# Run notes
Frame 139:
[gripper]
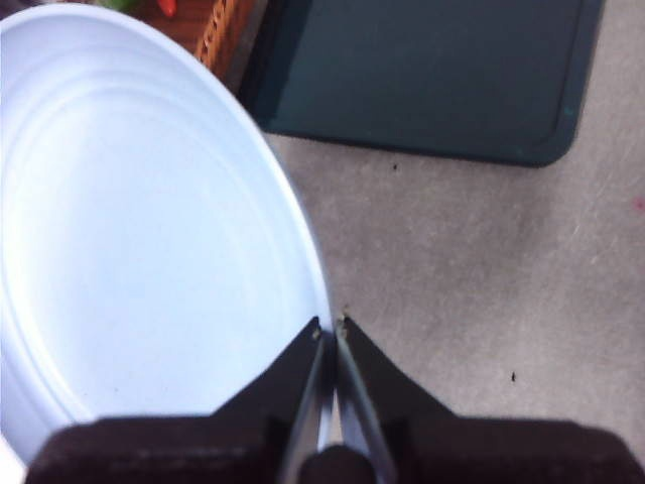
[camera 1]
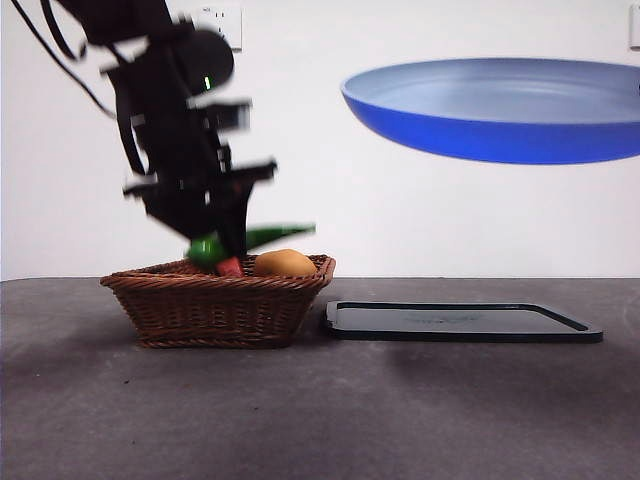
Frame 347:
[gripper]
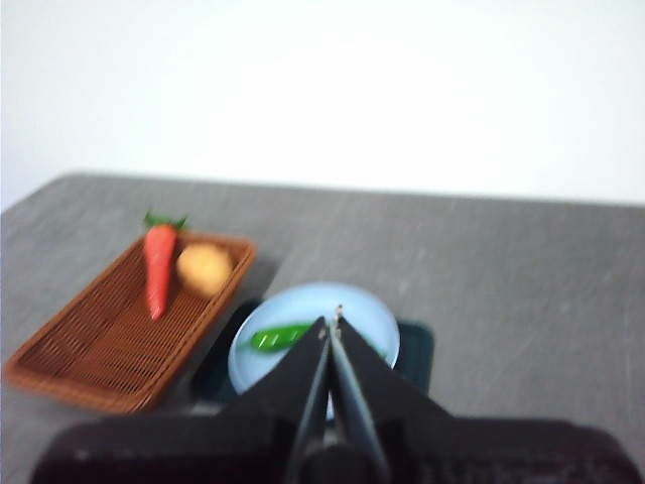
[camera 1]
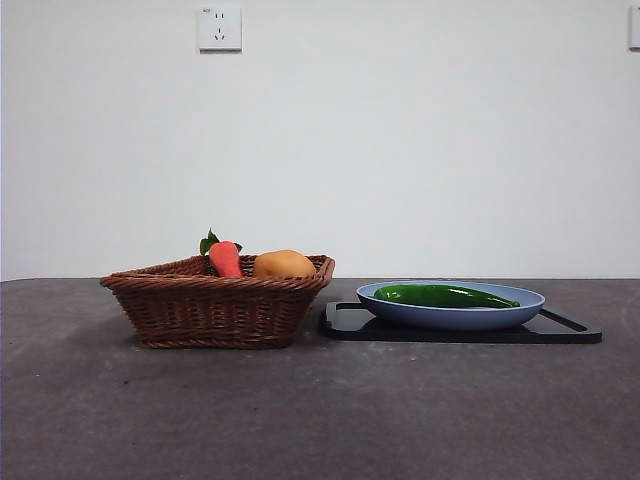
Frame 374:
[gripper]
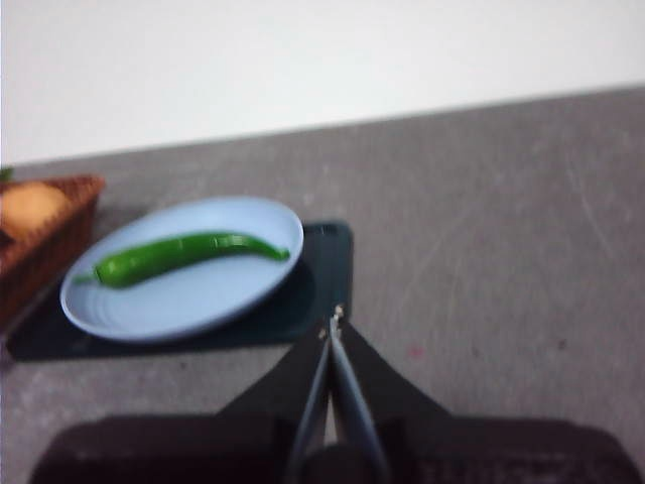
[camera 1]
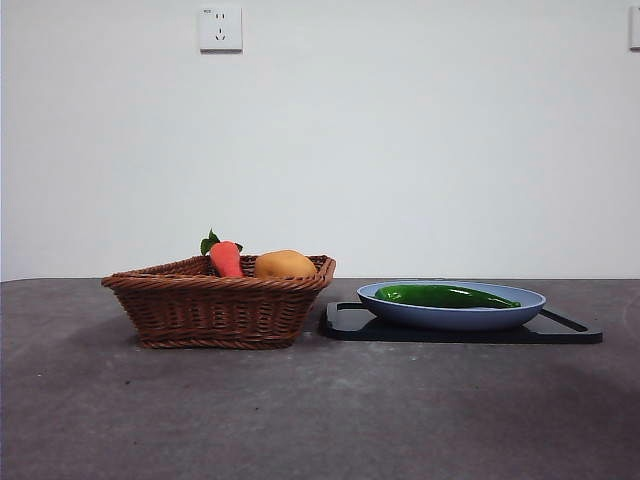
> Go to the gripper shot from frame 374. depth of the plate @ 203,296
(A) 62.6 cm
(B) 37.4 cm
(B)
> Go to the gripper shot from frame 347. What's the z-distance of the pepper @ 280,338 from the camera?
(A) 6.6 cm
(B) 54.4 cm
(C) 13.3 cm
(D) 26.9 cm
(B)
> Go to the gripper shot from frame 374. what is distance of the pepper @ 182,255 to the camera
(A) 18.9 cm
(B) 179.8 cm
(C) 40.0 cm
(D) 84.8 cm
(C)
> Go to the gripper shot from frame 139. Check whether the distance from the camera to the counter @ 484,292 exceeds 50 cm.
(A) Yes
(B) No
(B)
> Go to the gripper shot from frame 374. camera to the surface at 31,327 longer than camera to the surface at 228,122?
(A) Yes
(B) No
(B)
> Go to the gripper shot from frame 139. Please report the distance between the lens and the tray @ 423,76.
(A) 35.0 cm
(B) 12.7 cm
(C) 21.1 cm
(A)
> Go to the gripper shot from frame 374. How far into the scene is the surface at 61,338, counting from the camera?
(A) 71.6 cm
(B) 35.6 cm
(B)
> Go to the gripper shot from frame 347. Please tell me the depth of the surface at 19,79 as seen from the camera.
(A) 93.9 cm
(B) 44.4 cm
(A)
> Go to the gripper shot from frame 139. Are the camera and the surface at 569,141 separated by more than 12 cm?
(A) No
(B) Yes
(B)
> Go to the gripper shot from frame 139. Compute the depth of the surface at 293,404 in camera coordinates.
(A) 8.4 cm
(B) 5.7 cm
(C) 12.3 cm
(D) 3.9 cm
(A)
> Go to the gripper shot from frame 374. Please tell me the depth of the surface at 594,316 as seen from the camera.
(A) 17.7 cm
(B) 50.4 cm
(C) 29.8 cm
(C)
